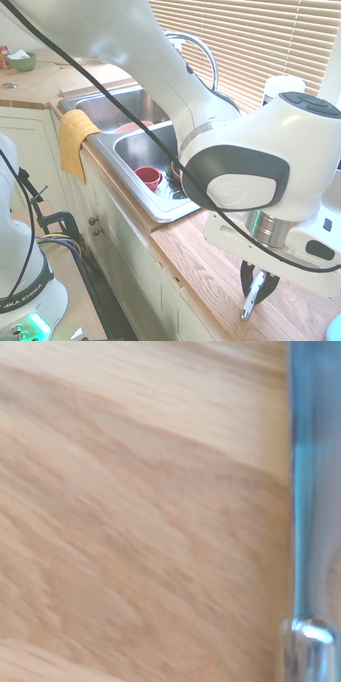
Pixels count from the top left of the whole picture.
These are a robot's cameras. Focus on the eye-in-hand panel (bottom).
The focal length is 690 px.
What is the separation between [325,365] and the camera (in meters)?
0.142

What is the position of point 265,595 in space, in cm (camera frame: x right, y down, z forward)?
(2.0, 1.7, 14.3)

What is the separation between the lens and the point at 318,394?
14.2 cm

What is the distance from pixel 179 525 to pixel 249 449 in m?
0.021

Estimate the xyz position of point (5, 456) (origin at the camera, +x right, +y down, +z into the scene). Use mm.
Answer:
(-34, -11, 142)

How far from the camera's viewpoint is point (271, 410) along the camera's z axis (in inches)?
5.61

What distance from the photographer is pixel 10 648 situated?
142 mm

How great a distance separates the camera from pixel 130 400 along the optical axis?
0.466 ft

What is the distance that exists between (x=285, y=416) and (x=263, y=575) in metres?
0.033

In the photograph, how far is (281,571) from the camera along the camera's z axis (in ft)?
0.469

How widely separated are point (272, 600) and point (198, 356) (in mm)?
52

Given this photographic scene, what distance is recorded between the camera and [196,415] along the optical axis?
14.2cm

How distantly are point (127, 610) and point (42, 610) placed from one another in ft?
0.057

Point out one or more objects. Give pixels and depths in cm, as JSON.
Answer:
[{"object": "blade", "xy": [316, 437], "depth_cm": 14.2}]

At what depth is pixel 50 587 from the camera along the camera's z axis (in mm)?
142
